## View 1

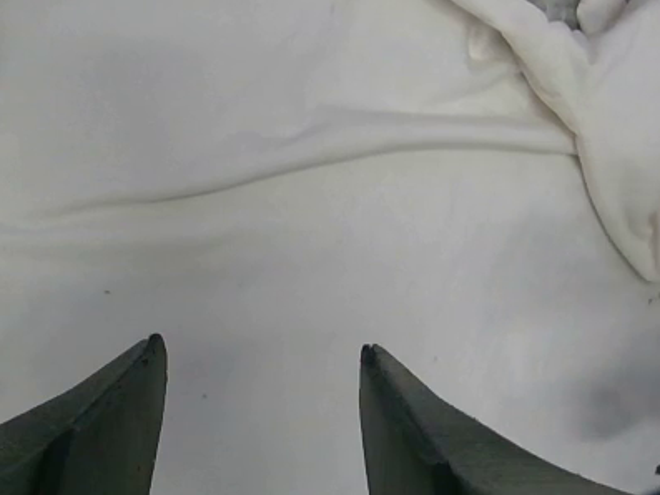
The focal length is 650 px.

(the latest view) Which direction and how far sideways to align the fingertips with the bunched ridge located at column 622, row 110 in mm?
right 192

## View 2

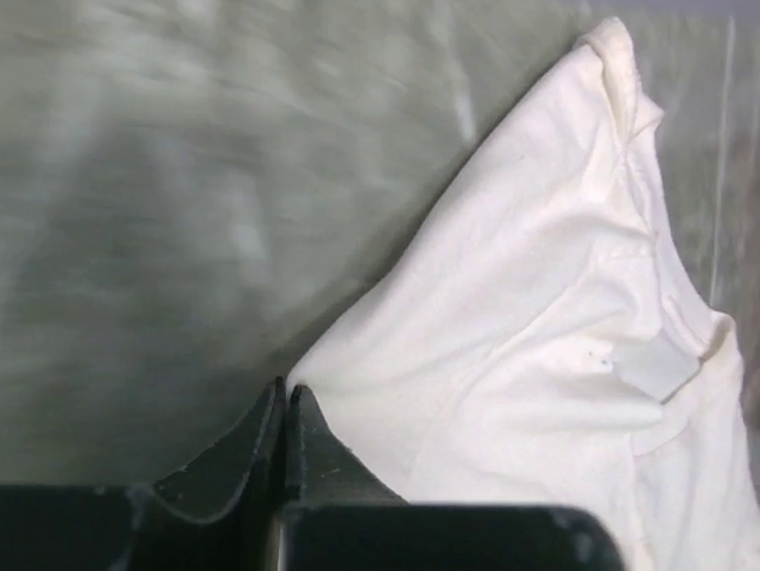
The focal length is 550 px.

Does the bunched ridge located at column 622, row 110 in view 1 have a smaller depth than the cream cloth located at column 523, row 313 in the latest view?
No

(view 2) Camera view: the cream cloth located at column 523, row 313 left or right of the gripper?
right

